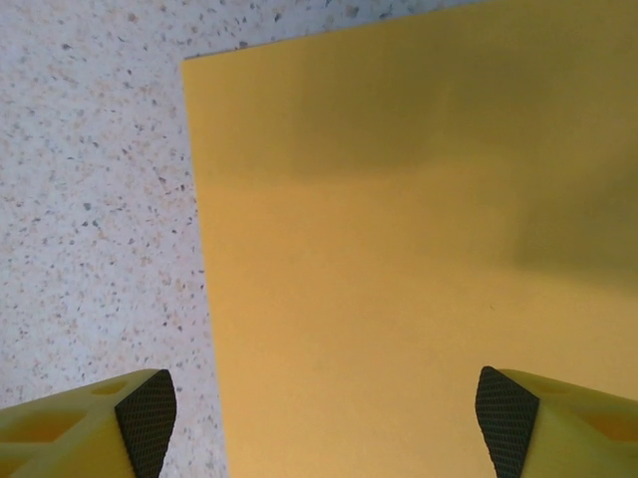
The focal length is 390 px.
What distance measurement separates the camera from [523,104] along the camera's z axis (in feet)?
0.366

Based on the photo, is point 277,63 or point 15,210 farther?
point 15,210

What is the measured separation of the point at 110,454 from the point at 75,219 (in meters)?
0.153

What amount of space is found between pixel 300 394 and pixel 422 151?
4.14 inches

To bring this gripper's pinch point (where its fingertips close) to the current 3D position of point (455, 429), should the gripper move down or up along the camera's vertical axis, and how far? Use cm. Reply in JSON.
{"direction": "down", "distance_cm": 3.2}

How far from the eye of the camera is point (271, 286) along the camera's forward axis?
0.505ft

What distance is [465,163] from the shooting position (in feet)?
0.395

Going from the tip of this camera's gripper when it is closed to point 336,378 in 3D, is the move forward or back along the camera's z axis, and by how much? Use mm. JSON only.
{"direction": "forward", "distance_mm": 58}

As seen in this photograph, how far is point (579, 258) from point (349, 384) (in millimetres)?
89

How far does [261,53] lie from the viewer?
13.8cm

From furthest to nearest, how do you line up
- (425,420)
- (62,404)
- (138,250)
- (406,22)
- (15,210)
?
(15,210) → (138,250) → (425,420) → (406,22) → (62,404)

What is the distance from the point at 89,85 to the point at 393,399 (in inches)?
7.17

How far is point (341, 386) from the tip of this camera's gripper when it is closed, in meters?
0.062

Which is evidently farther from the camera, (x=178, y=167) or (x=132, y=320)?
(x=132, y=320)

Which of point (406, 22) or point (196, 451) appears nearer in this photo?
point (406, 22)

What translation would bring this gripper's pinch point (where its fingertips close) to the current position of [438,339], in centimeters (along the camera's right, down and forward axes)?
(3.9, -0.2, 4.0)

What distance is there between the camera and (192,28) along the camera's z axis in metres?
0.146

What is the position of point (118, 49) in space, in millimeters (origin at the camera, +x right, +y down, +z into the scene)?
(-84, -80, 160)

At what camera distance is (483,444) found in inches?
5.29

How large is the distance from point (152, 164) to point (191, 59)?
46 millimetres

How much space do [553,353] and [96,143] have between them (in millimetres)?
198

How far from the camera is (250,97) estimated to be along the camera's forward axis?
142 millimetres

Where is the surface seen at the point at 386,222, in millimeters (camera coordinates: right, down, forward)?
(22, -7, 133)

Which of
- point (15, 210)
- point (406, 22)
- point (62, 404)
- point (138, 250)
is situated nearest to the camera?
point (62, 404)

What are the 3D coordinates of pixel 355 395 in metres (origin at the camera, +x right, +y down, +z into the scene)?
(0.013, 0.059, 0.149)

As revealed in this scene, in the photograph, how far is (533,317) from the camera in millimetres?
121

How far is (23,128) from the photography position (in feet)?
0.619
